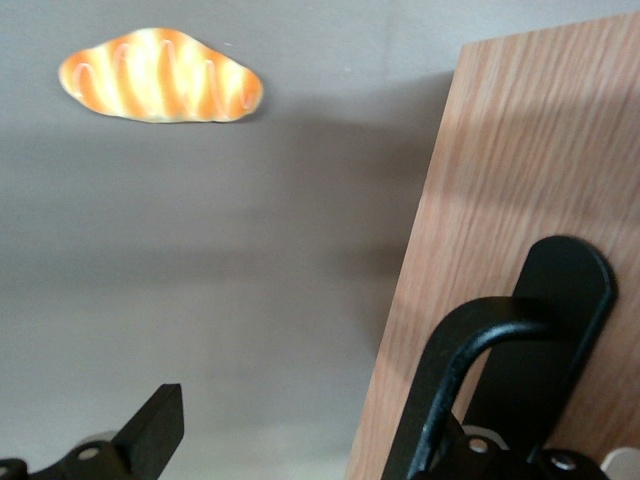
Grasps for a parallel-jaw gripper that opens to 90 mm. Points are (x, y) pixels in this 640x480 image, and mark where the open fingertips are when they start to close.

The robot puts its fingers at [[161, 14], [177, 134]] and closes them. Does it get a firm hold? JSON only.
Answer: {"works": true}

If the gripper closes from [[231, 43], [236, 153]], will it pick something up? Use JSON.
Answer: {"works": false, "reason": "off_balance"}

